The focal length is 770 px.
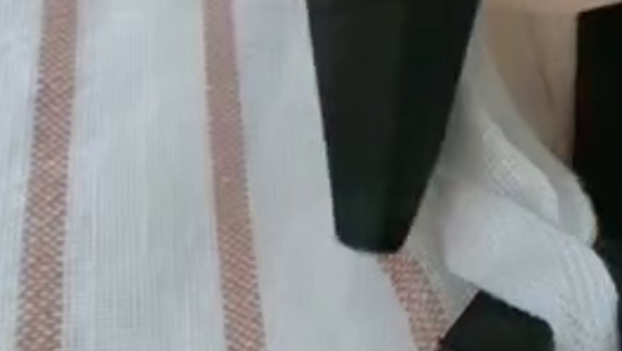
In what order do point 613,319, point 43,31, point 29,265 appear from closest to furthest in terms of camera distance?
point 613,319 → point 29,265 → point 43,31

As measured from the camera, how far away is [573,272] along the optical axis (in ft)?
0.285

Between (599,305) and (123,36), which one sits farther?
(123,36)

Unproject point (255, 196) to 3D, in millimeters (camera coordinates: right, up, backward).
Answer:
(-10, -4, -165)

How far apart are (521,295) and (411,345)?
6.9 centimetres

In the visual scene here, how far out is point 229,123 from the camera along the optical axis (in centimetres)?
17.6

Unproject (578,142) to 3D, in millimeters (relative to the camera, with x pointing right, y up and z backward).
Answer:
(50, 6, -136)

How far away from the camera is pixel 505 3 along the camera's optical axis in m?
0.222

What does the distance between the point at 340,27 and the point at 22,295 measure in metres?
0.079

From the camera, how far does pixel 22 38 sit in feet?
0.592

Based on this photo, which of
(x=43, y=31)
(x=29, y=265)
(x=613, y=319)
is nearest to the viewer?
(x=613, y=319)

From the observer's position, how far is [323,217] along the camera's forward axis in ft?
0.540

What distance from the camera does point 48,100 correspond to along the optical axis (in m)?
0.172

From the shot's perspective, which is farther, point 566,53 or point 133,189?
point 566,53

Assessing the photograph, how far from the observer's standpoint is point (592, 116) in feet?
0.444

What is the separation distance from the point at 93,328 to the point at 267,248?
3.4cm

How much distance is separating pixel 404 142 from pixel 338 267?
62 mm

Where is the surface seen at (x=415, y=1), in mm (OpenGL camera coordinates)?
(13, 22, -97)

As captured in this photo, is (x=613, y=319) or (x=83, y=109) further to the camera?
(x=83, y=109)

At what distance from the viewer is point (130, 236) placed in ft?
0.511

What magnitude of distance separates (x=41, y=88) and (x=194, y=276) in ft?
0.177

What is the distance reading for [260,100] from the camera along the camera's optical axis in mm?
181
